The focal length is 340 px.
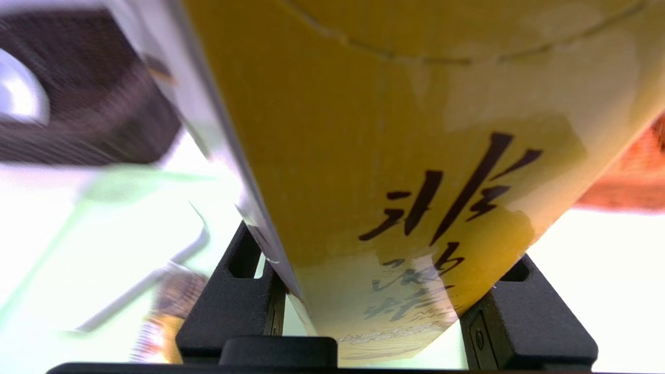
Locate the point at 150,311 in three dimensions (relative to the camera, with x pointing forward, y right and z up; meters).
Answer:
(0.283, -0.156, -0.104)

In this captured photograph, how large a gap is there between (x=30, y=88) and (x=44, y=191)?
0.139 meters

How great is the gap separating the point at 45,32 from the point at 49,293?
1.072 feet

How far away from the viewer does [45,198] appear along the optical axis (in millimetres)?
381

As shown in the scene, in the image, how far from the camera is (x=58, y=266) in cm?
32.1

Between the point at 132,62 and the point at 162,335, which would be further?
the point at 132,62

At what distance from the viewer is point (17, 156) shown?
36.5 centimetres

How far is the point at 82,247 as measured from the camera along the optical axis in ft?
1.085

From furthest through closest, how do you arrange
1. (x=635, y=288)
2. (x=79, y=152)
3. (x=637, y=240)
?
(x=79, y=152) → (x=637, y=240) → (x=635, y=288)

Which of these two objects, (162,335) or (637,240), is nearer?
(162,335)

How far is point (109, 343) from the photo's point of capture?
0.887 ft

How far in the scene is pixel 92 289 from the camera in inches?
10.52

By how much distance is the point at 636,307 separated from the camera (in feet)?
0.807

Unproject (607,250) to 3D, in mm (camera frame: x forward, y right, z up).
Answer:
(274, 224, -51)

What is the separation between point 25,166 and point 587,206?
2.038 ft

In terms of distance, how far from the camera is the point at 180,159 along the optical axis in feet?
1.283

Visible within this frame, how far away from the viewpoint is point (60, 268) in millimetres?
319

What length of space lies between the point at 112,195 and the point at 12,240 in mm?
107

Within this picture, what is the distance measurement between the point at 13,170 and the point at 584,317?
621 millimetres

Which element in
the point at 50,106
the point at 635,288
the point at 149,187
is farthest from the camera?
the point at 50,106

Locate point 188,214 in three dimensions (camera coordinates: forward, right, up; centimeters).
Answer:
(30.7, -13.4, -2.3)

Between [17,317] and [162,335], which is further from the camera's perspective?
[17,317]

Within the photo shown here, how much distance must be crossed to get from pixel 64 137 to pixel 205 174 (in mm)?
127
